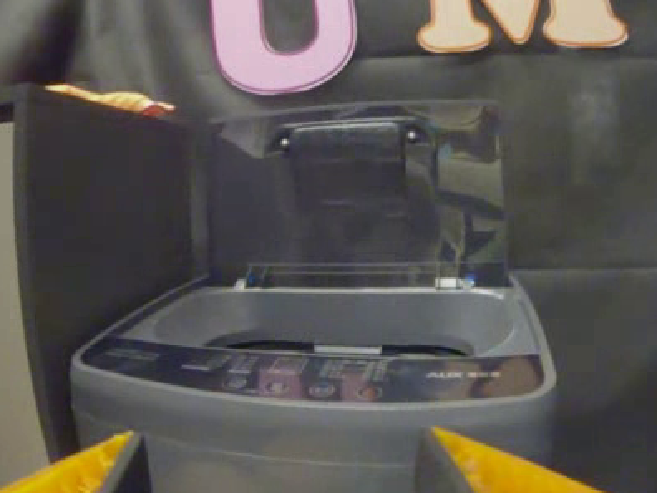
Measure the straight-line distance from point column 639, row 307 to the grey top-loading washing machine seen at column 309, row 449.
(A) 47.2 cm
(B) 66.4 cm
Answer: (B)
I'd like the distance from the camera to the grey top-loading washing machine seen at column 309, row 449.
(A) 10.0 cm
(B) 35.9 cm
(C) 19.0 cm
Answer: (B)
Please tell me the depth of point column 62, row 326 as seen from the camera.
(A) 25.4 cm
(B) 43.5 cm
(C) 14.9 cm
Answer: (B)
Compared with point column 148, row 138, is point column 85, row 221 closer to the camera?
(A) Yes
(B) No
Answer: (A)
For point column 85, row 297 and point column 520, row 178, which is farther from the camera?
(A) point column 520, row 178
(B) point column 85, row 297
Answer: (A)
